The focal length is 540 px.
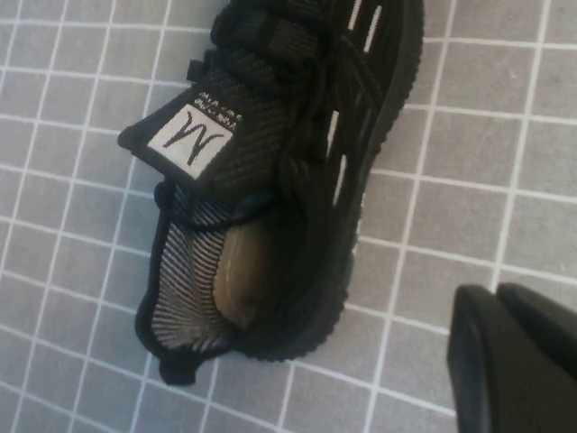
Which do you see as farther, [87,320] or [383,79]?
[87,320]

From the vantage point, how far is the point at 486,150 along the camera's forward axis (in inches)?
11.42

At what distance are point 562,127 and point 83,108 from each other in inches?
12.38

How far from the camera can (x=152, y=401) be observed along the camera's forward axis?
345 millimetres

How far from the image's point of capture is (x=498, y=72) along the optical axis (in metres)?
0.294

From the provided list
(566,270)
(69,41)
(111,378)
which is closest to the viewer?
(566,270)

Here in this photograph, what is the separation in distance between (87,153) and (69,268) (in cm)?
8.3

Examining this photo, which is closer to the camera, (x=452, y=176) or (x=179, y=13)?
(x=452, y=176)

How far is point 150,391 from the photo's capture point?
0.347 metres

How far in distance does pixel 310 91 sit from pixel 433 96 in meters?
0.085

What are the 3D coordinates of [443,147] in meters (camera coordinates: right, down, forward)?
(0.089, -0.041, 0.299)

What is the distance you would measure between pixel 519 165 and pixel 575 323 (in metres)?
0.213

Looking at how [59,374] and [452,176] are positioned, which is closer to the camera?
[452,176]

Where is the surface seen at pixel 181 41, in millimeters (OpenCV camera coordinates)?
(-68, -125, 376)

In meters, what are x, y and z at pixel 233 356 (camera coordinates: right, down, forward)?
(-0.029, 0.081, 0.328)

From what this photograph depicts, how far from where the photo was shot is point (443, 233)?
292mm

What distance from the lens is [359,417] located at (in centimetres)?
29.6

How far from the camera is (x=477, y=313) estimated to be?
0.096 meters

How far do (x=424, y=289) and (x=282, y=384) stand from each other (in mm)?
98

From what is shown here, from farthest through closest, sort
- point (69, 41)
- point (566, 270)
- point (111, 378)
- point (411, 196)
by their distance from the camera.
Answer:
point (69, 41) > point (111, 378) > point (411, 196) > point (566, 270)

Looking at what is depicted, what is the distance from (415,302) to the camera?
0.292m

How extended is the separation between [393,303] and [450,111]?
4.34 inches

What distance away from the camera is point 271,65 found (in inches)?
10.12
